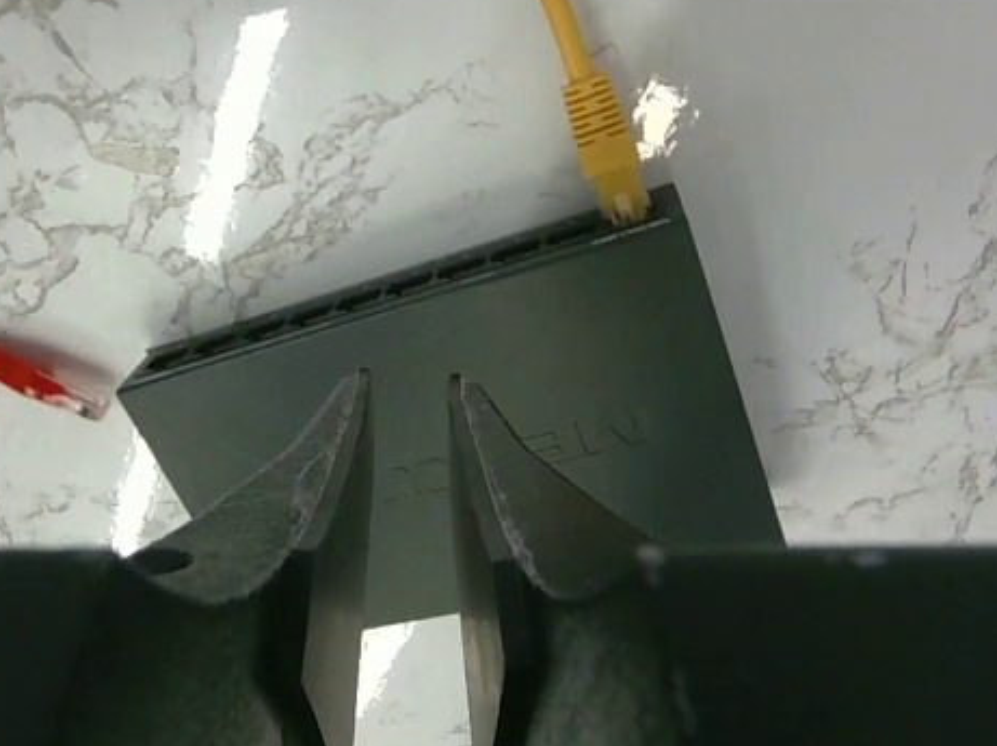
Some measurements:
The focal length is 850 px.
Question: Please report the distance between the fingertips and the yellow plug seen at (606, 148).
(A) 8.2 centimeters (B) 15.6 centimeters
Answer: A

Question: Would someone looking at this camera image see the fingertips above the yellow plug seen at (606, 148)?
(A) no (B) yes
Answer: A

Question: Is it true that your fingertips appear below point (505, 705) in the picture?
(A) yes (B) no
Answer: B

